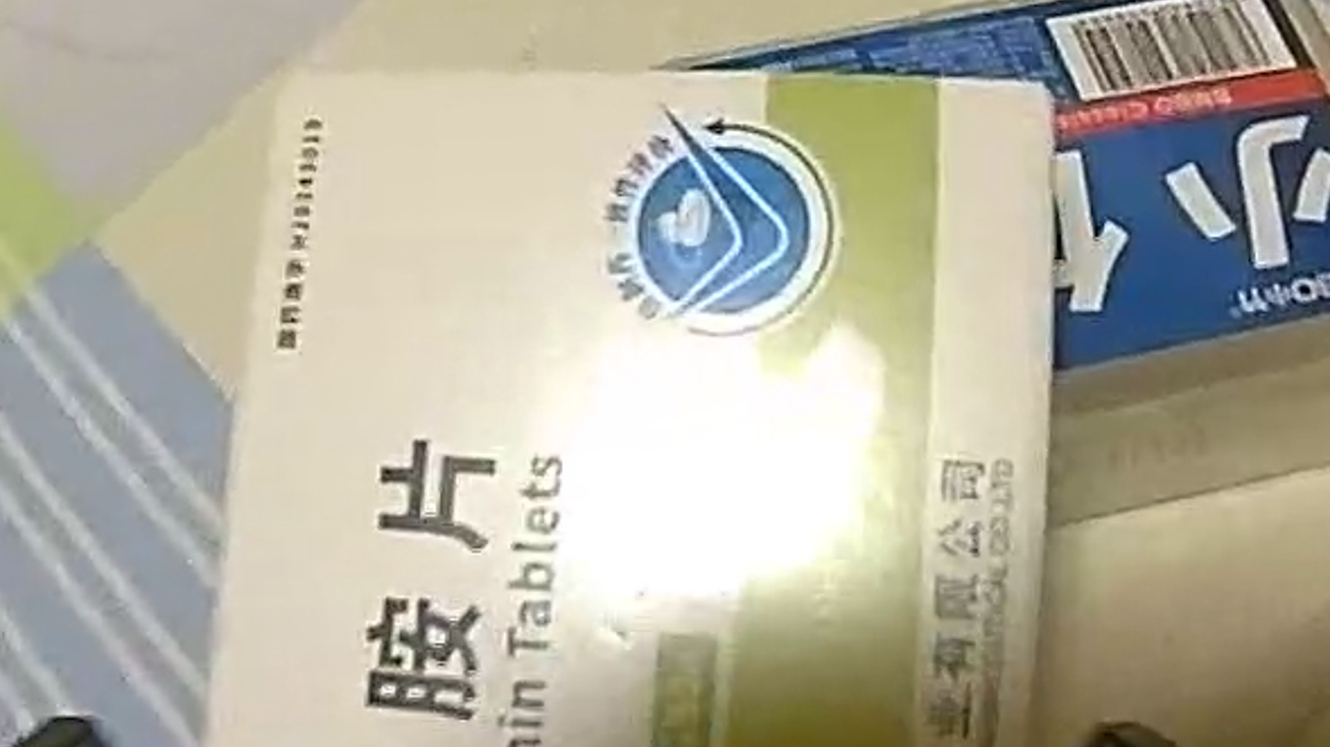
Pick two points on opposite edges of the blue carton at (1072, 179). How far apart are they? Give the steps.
Physical size ≈ 5.8 cm
Edges: (1035, 1), (1140, 505)
Size in the image = √((1140 - 1035)² + (505 - 1)²) = 515 px
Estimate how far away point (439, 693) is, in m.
0.139
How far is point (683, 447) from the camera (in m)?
0.140
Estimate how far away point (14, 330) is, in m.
0.220
